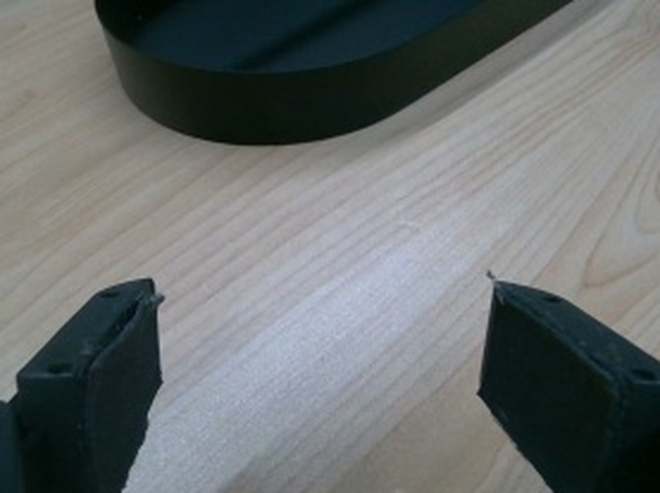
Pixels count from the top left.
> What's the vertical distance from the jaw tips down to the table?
I'd estimate 31 mm.
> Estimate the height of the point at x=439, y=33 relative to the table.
Its height is 23 mm.
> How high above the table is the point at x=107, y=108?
It's 0 mm up.
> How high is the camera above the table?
It's 128 mm up.
